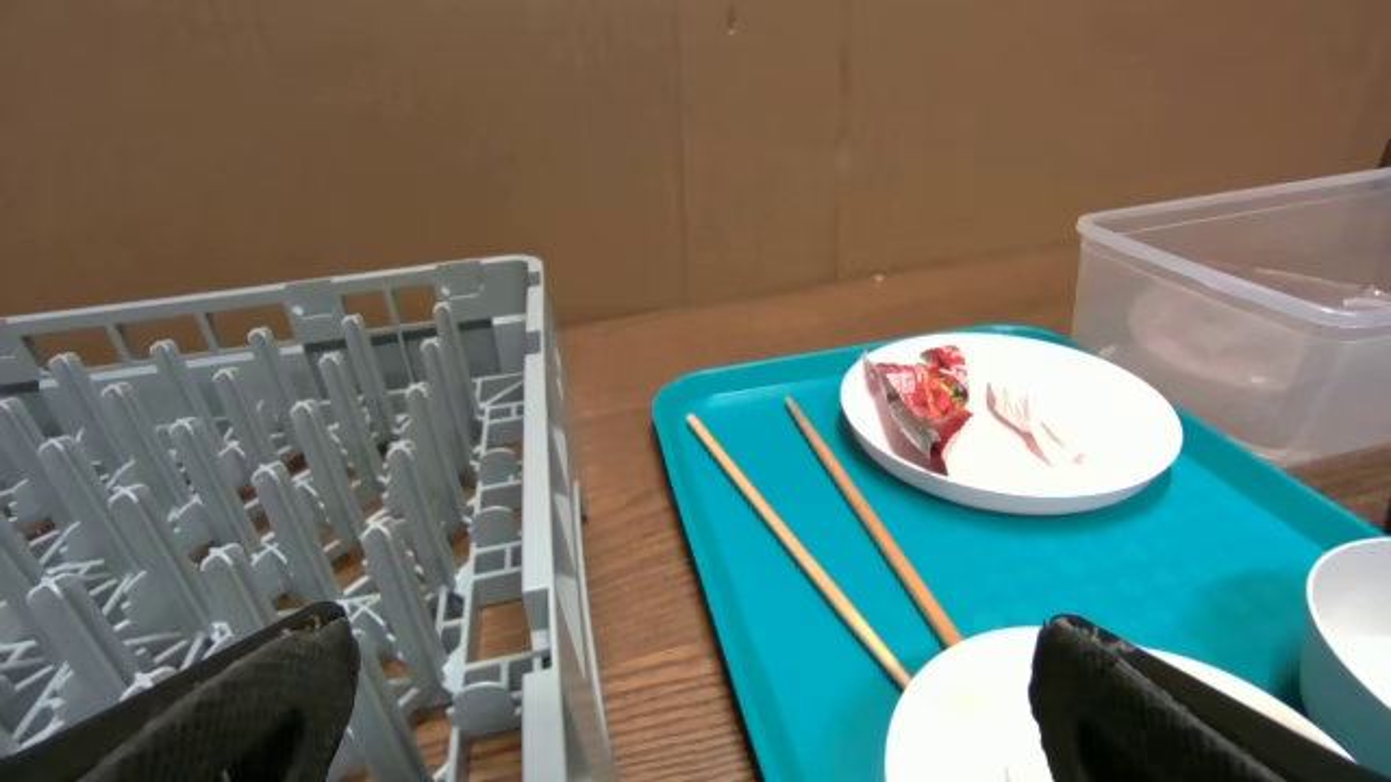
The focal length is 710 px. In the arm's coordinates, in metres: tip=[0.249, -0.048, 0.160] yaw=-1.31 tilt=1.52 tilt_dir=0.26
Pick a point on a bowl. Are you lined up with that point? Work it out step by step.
Bowl: at (1344, 663)
Where the gripper would land if it went straight down: below the image
Offset right in the image ≈ 0.198 m
Offset up in the image ≈ 0.084 m
Image right, in the arm's axes = (cos(yaw), sin(yaw)) = (cos(-1.31), sin(-1.31)) = (0.258, -0.966)
Image up, in the arm's axes = (-sin(yaw), cos(yaw)) = (0.966, 0.258)
Move = offset right × image right + offset up × image up = 0.198 × (0.258, -0.966) + 0.084 × (0.966, 0.258) = (0.132, -0.170) m
Target = tip + move = (0.249, -0.048) + (0.132, -0.170) = (0.381, -0.218) m
Length of the move = √(0.132² + (-0.170)²) = 0.215 m
Lined up (within 0.02 m)? 0.215 ≥ 0.02, so no
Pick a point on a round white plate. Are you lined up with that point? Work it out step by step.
Round white plate: at (1118, 415)
Where the gripper would land if it went straight down: below the image
Offset right in the image ≈ 0.239 m
Offset up in the image ≈ 0.285 m
Image right, in the arm's axes = (cos(yaw), sin(yaw)) = (cos(-1.31), sin(-1.31)) = (0.258, -0.966)
Image up, in the arm's axes = (-sin(yaw), cos(yaw)) = (0.966, 0.258)
Move = offset right × image right + offset up × image up = 0.239 × (0.258, -0.966) + 0.285 × (0.966, 0.258) = (0.337, -0.157) m
Target = tip + move = (0.249, -0.048) + (0.337, -0.157) = (0.586, -0.205) m
Length of the move = √(0.337² + (-0.157)²) = 0.372 m
Lined up (within 0.02 m)? 0.372 ≥ 0.02, so no
